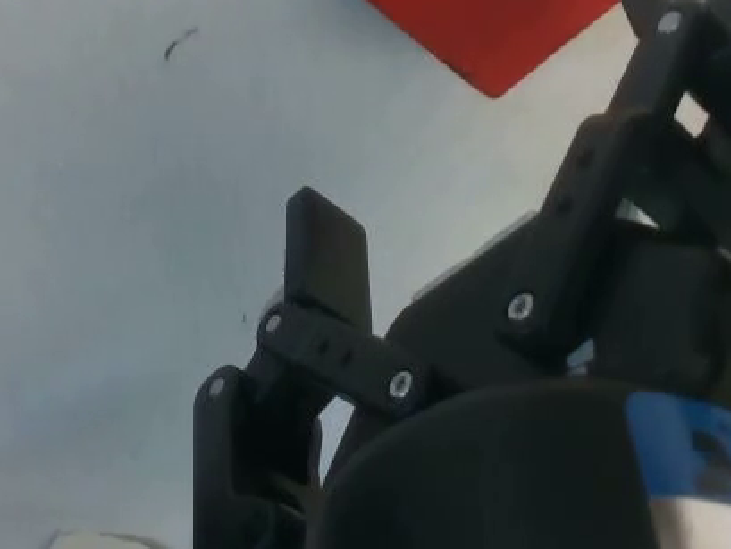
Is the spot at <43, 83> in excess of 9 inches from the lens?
yes
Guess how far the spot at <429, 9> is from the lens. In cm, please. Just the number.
27.4
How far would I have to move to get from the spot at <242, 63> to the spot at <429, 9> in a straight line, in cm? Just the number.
9.2
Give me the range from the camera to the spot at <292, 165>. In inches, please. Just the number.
14.8
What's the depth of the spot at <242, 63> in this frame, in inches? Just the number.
13.6
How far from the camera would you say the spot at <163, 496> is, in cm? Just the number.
51.1
